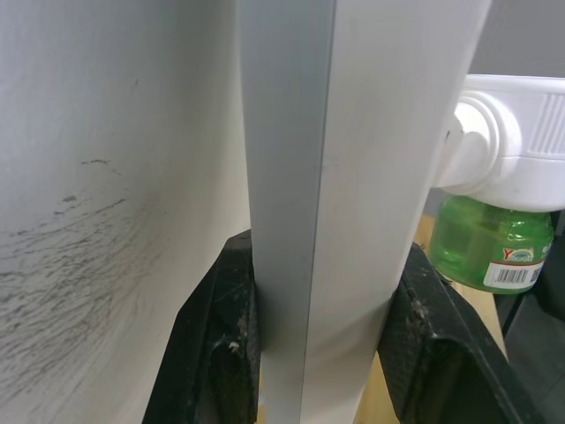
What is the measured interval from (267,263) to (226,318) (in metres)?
0.012

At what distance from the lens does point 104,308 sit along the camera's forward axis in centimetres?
7.9

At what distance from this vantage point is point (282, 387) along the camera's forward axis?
8.4 cm

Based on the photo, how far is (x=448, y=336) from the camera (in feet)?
0.183

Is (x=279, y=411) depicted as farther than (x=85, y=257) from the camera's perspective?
Yes

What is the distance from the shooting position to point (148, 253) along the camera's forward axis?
88 mm

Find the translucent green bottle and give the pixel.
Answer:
(492, 250)

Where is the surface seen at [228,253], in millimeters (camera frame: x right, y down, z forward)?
(-11, 9, 76)

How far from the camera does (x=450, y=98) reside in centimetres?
5.2

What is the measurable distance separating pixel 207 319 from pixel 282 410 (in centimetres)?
4.6

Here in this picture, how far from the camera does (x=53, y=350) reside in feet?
0.225

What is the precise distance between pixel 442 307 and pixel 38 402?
81mm

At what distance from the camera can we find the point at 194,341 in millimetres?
58

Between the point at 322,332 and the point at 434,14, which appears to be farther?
the point at 322,332

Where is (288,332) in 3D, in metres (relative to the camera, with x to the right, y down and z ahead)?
(0.002, 0.024, 0.071)

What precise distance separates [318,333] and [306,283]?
14 millimetres

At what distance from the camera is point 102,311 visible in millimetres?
79
